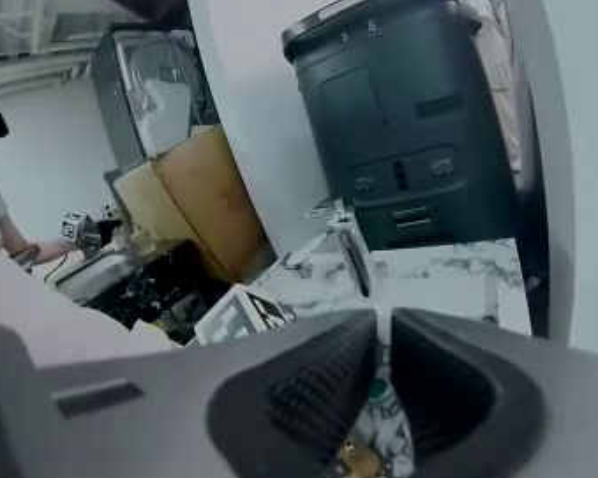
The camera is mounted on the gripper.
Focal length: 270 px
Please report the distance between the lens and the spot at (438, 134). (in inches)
Approx. 21.5 inches.
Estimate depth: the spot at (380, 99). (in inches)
Approx. 22.5 inches.
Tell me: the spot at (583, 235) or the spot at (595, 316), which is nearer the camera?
The spot at (583, 235).
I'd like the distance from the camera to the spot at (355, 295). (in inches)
Approx. 17.0 inches.
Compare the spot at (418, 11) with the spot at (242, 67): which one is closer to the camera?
The spot at (418, 11).
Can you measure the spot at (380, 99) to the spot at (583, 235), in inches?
Approx. 20.8 inches.
